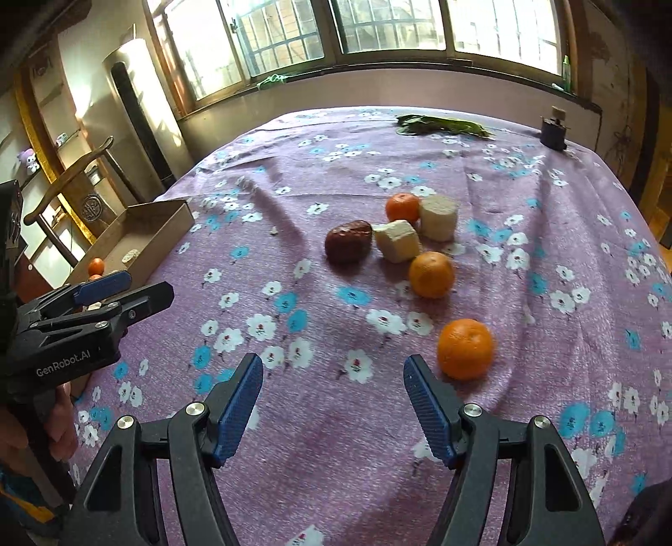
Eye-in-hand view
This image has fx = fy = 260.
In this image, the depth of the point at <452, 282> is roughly 16.2 centimeters.
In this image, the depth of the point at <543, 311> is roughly 14.5 centimeters.
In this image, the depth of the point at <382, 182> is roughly 28.4 centimeters.
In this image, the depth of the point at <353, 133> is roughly 42.9 centimeters.
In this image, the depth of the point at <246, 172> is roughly 39.6 centimeters.
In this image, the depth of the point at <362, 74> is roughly 92.0 centimeters.
